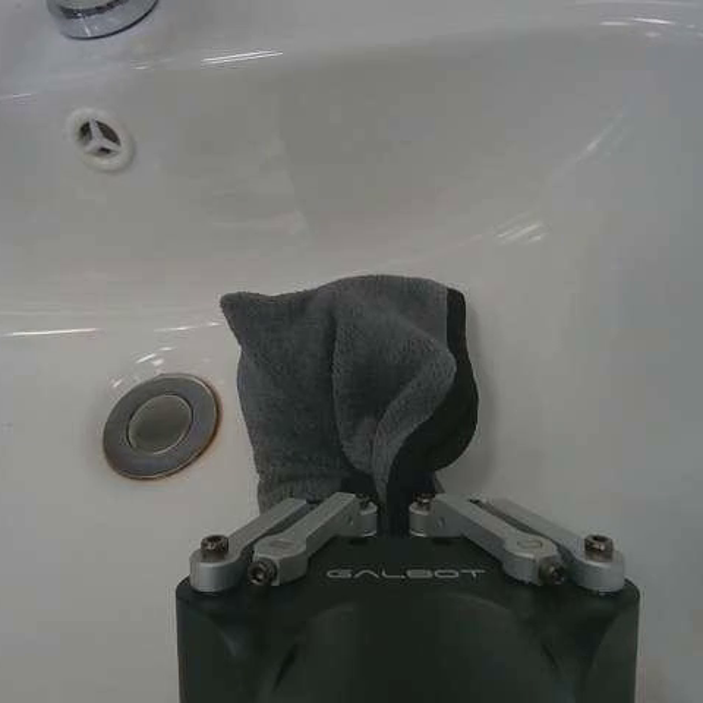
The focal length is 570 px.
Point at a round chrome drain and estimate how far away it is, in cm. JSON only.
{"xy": [161, 425], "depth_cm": 27.5}
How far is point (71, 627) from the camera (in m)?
0.233
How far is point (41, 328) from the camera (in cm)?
29.7
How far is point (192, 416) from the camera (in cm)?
27.4
